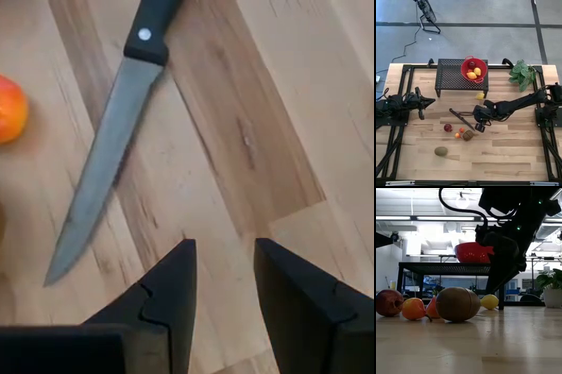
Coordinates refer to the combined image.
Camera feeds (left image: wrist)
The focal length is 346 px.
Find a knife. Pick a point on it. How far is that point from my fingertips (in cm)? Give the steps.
Where the fingertips would meet: at (231, 251), depth ~ 10.9 cm
Knife: at (107, 138), depth ~ 15.7 cm
Ahead = object depth - fingertip depth = 15.7 - 10.9 = 4.8 cm
Right of the fingertips ~ -5.2 cm
Down from the fingertips ~ -4.3 cm
Straight-line distance = sqrt(ahead**2 + right**2 + down**2) = sqrt(4.8**2 + (-5.2)**2 + (-4.3)**2) = 8.3 cm
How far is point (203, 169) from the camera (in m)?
0.159
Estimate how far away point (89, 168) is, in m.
0.156
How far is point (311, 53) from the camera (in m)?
0.168
